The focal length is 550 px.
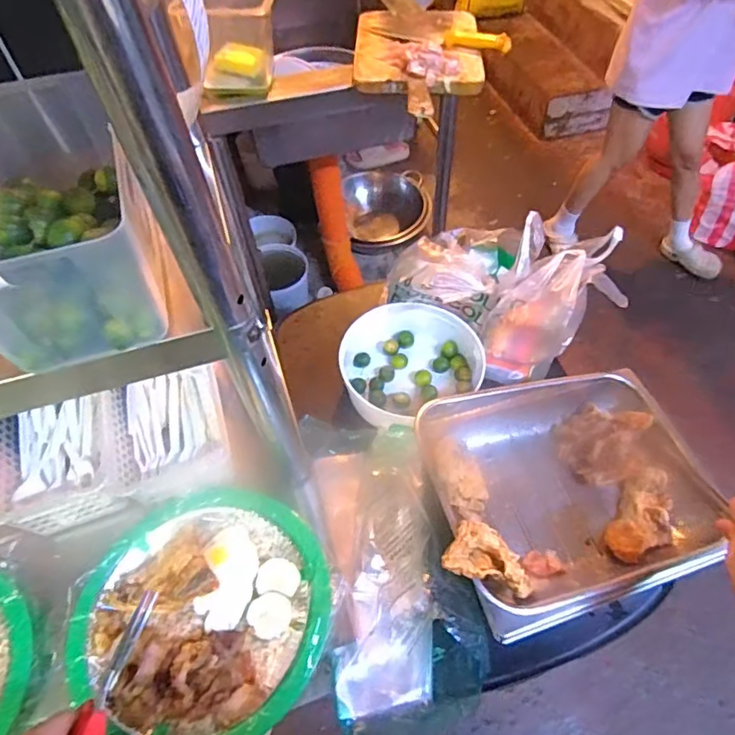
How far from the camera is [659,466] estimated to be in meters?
0.649

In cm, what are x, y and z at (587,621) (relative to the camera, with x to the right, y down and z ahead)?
(26.8, 30.8, 64.6)

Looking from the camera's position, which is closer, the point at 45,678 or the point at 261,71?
the point at 45,678

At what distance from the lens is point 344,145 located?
4.122ft

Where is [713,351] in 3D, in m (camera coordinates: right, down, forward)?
(1.131, -0.054, 1.698)

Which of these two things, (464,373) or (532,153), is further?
(532,153)

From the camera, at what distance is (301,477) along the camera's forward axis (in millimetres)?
658

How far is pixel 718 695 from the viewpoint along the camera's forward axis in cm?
113.0

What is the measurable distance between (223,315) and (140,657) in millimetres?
345

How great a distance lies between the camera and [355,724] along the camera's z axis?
1.871 ft

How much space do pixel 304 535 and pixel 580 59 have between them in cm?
247.6

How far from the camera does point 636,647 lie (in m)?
1.221

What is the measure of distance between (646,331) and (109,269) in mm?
1747

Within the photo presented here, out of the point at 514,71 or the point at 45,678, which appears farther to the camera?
the point at 514,71

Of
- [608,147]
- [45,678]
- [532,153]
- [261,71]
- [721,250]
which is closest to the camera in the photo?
[45,678]

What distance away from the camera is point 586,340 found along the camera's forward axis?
1.770m

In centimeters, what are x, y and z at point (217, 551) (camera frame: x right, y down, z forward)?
(-15.5, 19.2, 58.8)

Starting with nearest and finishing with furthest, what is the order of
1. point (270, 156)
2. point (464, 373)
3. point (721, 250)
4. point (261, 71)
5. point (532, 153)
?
1. point (464, 373)
2. point (261, 71)
3. point (270, 156)
4. point (721, 250)
5. point (532, 153)

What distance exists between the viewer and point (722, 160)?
1899 millimetres

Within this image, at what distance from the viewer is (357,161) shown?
206.8 centimetres

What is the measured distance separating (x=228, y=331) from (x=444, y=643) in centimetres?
43.7

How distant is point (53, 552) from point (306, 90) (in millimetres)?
891

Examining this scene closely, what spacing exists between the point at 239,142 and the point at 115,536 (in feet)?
5.319
